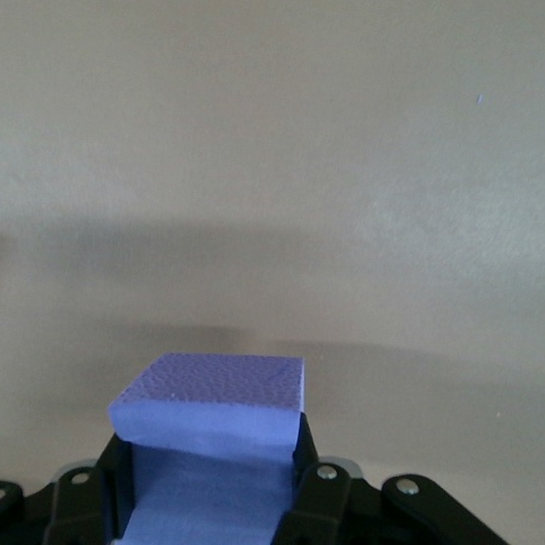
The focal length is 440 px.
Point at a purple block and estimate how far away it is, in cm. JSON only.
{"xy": [209, 420], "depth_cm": 12.8}
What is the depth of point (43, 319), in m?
0.271
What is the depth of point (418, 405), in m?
0.244
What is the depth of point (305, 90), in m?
0.239
